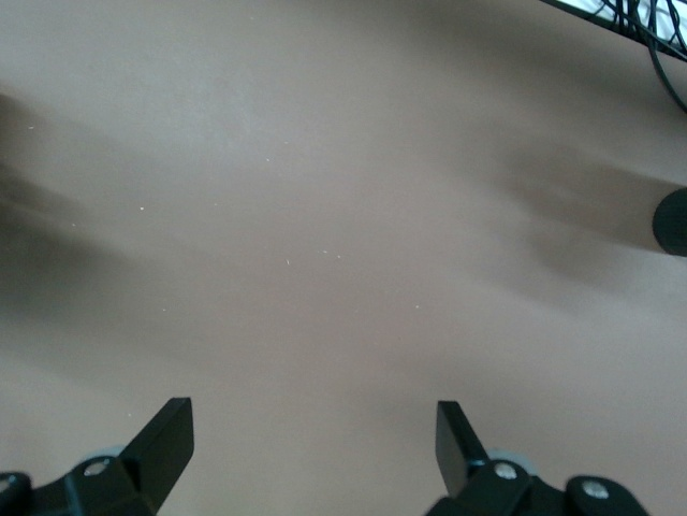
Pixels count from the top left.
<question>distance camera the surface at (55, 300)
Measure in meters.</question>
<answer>0.601 metres</answer>
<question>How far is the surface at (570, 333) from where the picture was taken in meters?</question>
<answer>0.590 metres</answer>
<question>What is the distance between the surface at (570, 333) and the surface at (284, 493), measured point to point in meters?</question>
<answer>0.484 metres</answer>
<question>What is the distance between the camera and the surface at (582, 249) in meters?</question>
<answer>0.577 metres</answer>
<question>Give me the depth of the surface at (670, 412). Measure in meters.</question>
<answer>0.598 metres</answer>
